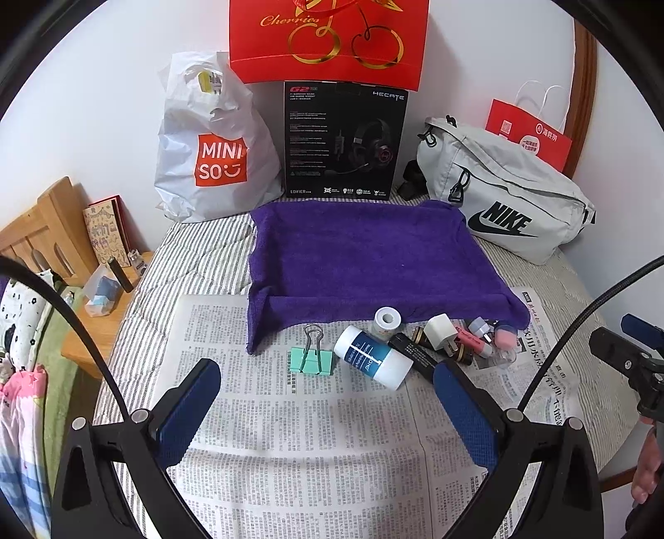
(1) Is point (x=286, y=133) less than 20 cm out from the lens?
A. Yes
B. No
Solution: B
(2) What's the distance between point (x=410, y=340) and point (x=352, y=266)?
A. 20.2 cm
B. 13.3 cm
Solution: B
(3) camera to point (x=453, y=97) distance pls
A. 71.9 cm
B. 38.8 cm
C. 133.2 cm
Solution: B
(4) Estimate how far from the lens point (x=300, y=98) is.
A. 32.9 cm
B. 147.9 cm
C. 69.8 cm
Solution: A
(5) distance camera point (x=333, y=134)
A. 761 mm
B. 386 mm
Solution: B
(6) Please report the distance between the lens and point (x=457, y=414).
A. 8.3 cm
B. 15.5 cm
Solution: A
